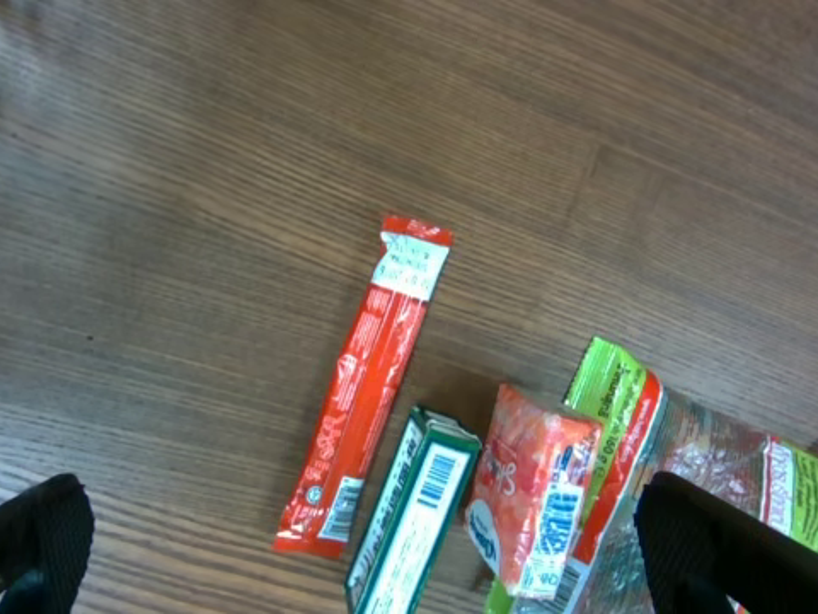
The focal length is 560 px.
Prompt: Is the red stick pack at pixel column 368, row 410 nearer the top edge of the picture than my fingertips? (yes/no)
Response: Yes.

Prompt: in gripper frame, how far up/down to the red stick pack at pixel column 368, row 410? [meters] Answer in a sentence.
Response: For the arm to point straight at the red stick pack at pixel column 368, row 410, its up/down shift in gripper coordinates is 0.074 m down.

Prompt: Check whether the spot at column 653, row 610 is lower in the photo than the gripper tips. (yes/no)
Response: Yes.

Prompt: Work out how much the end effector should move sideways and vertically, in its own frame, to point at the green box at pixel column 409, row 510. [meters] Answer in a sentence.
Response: To center the green box at pixel column 409, row 510 on the tool axis, the gripper moves 0.017 m right and 0.100 m down.

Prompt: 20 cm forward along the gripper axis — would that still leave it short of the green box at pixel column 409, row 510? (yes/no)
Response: No.

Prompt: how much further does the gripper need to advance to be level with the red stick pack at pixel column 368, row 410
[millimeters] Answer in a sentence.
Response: Along where the gripper points, the separation between its tips and the red stick pack at pixel column 368, row 410 is 127 mm.

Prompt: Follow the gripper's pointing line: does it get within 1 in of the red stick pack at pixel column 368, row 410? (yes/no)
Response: No.

